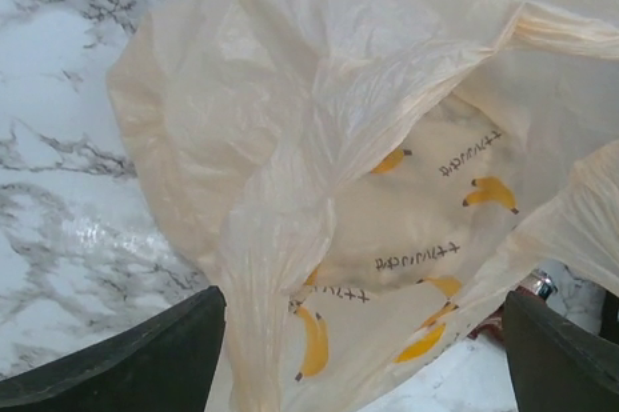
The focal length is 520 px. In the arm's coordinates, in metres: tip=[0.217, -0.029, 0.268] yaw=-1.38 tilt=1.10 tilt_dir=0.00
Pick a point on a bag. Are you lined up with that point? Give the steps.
Bag: at (368, 131)
Where the gripper would land if lowered vertically: (256, 324)
Gap right in the image ≈ 0.016 m
Gap up in the image ≈ 0.070 m
Image right, in the arm's axes = (cos(yaw), sin(yaw)) = (cos(-1.38), sin(-1.38)) = (0.190, -0.982)
Image up, in the arm's axes = (-sin(yaw), cos(yaw)) = (0.982, 0.190)
Move = gap right × image right + gap up × image up = 0.016 × (0.190, -0.982) + 0.070 × (0.982, 0.190) = (0.072, -0.002) m
New position = tip + move = (0.217, -0.029) + (0.072, -0.002) = (0.289, -0.031) m
Length of the move = √(0.072² + (-0.002)²) = 0.072 m
Lined up (within 0.02 m)? 0.072 ≥ 0.02, so no
